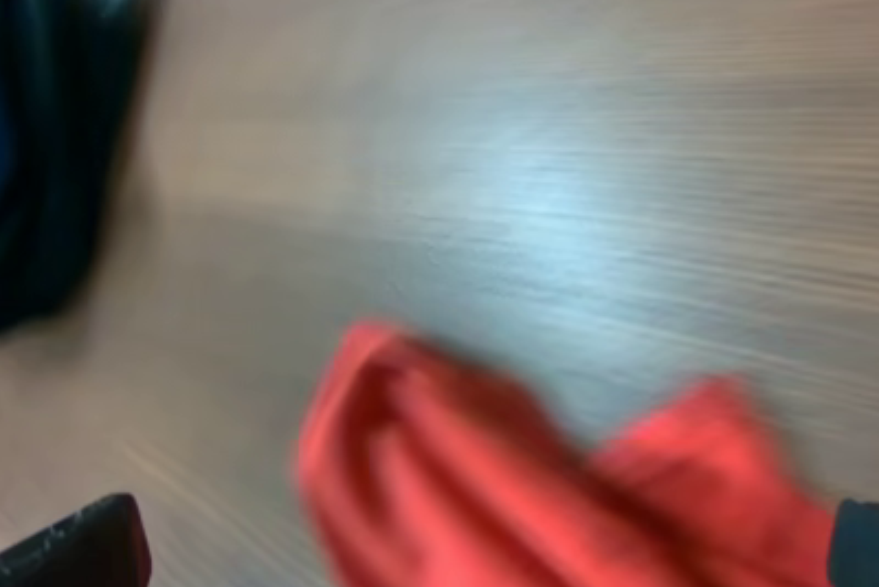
**Question:** What is the red cloth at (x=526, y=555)'s position relative to the fingertips, in the tool frame in centimetres?
**Answer:** 0.6 centimetres to the right; 8.7 centimetres down; 8.0 centimetres forward

